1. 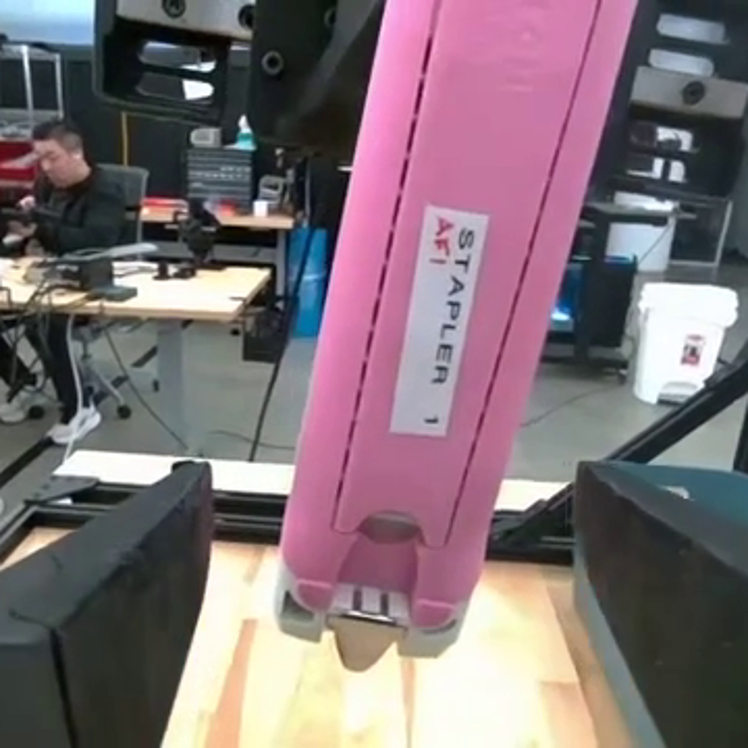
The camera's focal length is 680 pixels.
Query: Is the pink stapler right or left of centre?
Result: right
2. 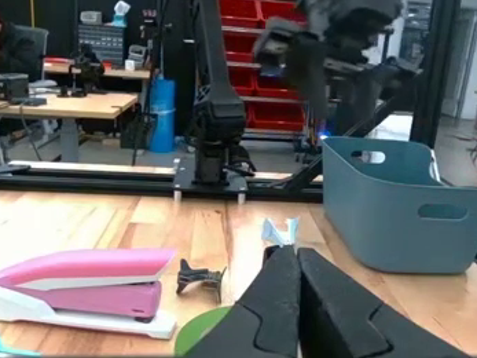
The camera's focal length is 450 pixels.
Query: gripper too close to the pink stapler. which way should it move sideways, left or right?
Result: right
